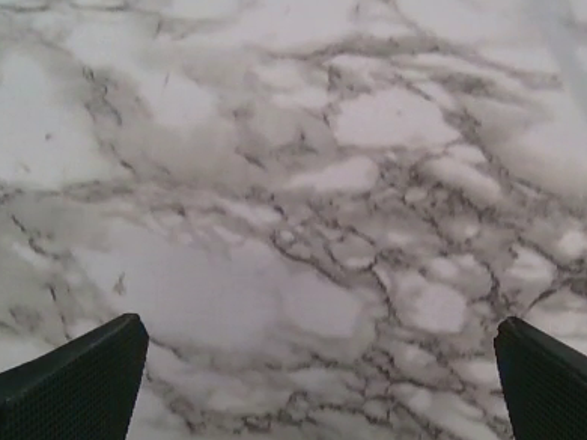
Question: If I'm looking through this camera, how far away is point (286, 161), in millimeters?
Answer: 261 mm

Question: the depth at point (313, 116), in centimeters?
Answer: 27.7 cm

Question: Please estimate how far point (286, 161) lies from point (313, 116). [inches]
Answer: 1.2 in

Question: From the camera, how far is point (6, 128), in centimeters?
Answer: 27.1 cm

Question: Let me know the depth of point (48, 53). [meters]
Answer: 0.299 m

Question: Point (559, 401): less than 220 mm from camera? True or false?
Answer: true

